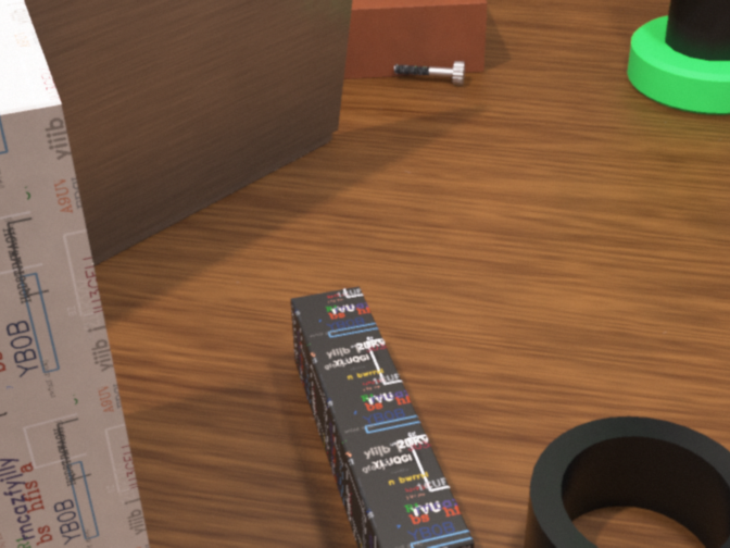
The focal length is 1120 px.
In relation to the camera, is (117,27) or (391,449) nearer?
(391,449)

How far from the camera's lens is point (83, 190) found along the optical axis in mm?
673

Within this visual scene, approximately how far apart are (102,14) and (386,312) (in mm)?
235

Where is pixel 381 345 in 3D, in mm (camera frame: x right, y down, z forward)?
(9, 37, 578)

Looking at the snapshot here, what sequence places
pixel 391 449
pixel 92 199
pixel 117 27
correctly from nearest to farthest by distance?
pixel 391 449 → pixel 117 27 → pixel 92 199

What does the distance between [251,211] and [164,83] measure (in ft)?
0.414

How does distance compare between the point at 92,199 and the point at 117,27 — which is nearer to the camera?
the point at 117,27

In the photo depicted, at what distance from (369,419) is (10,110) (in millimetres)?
282

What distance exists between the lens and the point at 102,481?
37.4cm

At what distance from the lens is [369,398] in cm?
54.5

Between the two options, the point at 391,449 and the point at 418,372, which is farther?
the point at 418,372

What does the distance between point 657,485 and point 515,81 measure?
18.49 inches

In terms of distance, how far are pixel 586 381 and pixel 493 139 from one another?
0.905 feet

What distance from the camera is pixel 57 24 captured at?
59.0 centimetres

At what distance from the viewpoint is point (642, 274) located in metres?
0.702

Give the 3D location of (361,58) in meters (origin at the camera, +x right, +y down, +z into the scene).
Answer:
(-0.003, -0.178, 0.919)

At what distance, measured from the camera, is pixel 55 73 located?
0.608 m

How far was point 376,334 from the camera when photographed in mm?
585

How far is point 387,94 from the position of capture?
908mm

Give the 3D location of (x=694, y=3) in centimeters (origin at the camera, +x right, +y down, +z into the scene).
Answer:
(25.3, -20.7, 85.0)

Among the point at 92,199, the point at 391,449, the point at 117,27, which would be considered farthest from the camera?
the point at 92,199

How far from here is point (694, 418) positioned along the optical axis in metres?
0.596

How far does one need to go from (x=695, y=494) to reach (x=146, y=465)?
0.898ft
